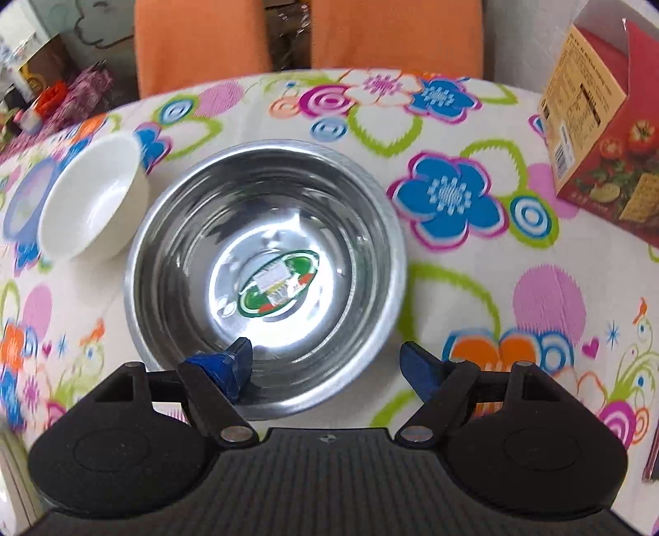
Roughly how far is the steel bowl at [268, 272] from the white bowl at [89, 204] in the actual scene? Round it. Spell it out. -> twenty centimetres
Depth reading at the spot at [193, 102]? Round it. Spell it out. -> twenty-six centimetres
Is the steel bowl at [268, 272] less than 30 centimetres from the camera? -> yes
the camera and the white bowl at [89, 204] less than 10 centimetres apart? -> no
From this vantage point, how far off is the spot at [159, 128]? Round it. Spell it out. -> twenty-five centimetres
